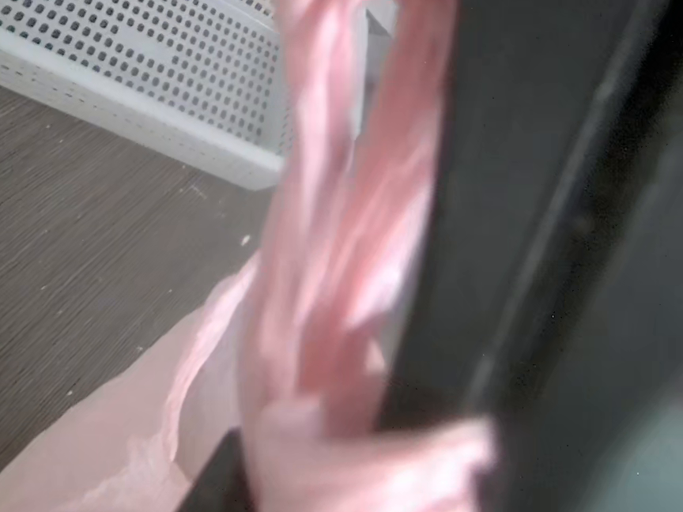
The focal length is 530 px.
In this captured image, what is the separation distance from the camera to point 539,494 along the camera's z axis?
1.87 inches

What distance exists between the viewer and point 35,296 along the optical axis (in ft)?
1.22

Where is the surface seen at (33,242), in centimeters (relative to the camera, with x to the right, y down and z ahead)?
(-21.6, -1.1, 37.8)

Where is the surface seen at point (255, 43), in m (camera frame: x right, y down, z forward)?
(-0.092, -0.216, 0.547)

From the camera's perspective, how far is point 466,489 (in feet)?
0.17

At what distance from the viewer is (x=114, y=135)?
16.93 inches

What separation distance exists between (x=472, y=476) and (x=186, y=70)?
500mm

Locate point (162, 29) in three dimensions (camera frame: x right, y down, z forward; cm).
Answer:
(-17.4, -20.7, 48.9)

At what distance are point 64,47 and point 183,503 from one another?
0.45 m

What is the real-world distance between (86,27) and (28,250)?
0.19m

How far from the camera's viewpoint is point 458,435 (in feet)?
0.17

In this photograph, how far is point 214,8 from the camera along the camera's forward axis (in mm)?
528

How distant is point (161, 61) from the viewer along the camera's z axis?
1.555 ft

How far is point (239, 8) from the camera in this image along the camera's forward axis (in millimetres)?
537

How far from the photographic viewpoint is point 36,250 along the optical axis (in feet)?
1.24
